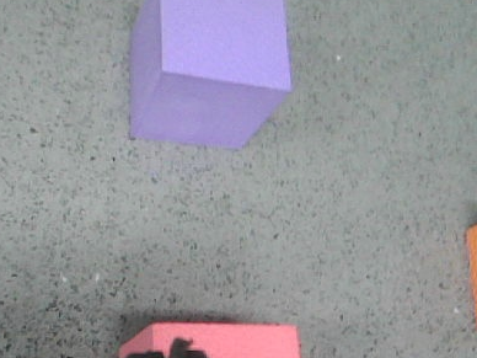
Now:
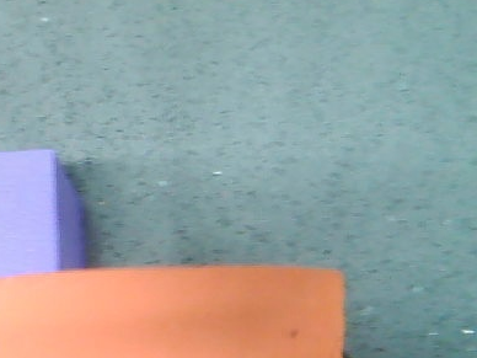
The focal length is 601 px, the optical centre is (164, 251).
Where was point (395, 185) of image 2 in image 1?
[461, 95]
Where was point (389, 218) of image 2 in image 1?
[458, 117]
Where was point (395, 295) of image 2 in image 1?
[464, 172]
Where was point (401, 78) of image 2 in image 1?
[462, 21]
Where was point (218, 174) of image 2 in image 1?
[339, 57]
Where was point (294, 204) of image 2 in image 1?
[395, 93]
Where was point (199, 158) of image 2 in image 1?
[325, 41]
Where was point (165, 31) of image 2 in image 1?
out of view
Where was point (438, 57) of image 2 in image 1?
out of view
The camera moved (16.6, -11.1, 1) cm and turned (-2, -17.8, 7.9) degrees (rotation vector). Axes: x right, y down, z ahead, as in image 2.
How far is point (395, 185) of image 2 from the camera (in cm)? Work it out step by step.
In image 1: (461, 95)
Lens distortion: small
Without the rotation = (461, 95) rotated by (2, 17.8, -7.9) degrees = (716, -33)
Parallax in x = 716 - 395 = 321 px
Pixels from centre = 716 - 164 = 552 px
Depth = (focal length * move right - pixels from centre * move ahead) / parallax = (601 * 16.6 - 552 * 1) / 321 = (9976.6 - 552) / 321 = 9424.6 / 321 = 29.4 cm
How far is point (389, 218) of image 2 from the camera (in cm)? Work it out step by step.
In image 1: (458, 117)
Lens distortion: small
Without the rotation = (458, 117) rotated by (2, 17.8, -7.9) degrees = (715, -5)
Parallax in x = 715 - 389 = 326 px
Pixels from centre = 715 - 164 = 551 px
Depth = (focal length * move right - pixels from centre * move ahead) / parallax = (601 * 16.6 - 551 * 1) / 326 = (9976.6 - 551) / 326 = 9425.6 / 326 = 28.9 cm
